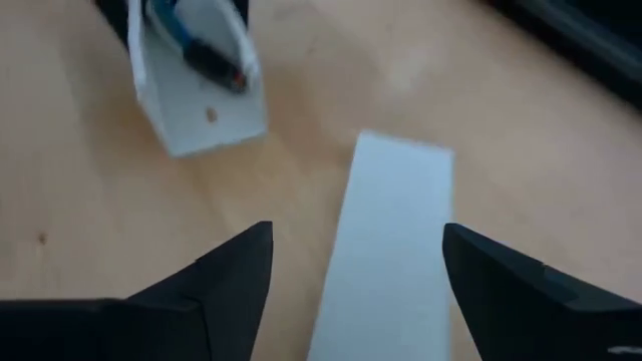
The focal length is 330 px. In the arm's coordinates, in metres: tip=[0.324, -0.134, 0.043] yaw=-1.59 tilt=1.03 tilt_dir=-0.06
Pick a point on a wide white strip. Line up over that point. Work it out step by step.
Wide white strip: pixel (382, 319)
Going straight down, the gripper lands at: (339, 282)
Offset right in the picture ≈ 0.018 m
Offset up in the picture ≈ -0.015 m
Picture right, in the arm's axes = (cos(yaw), sin(yaw)) = (cos(-1.59), sin(-1.59)) = (-0.019, -1.000)
Picture up, in the arm's axes = (-sin(yaw), cos(yaw)) = (1.000, -0.019)
Move = offset right × picture right + offset up × picture up = 0.018 × (-0.019, -1.000) + (-0.015) × (1.000, -0.019) = (-0.015, -0.018) m
Target = tip + move = (0.324, -0.134) + (-0.015, -0.018) = (0.309, -0.152) m
Distance to move = √((-0.015)² + (-0.018)²) = 0.023 m
Lined up already (within 0.02 m)? 0.023 ≥ 0.02, so no
